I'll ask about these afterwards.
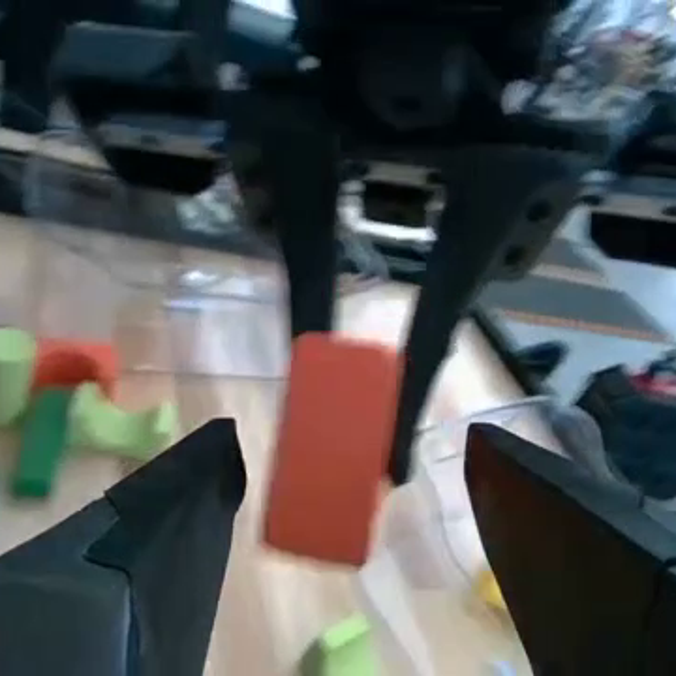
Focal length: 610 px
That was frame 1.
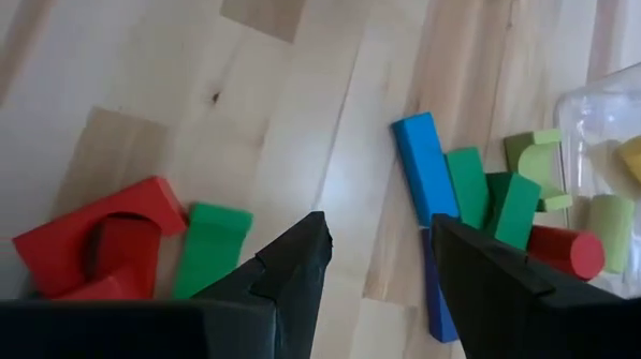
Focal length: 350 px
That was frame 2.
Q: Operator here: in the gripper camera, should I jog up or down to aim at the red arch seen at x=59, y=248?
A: down
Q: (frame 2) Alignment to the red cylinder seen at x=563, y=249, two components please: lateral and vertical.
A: right by 0.13 m; down by 0.07 m
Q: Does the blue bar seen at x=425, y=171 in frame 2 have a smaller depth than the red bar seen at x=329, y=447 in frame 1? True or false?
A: false
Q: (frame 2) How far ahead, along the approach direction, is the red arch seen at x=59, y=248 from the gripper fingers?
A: 0.03 m
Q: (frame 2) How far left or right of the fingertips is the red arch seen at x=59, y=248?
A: left by 0.13 m
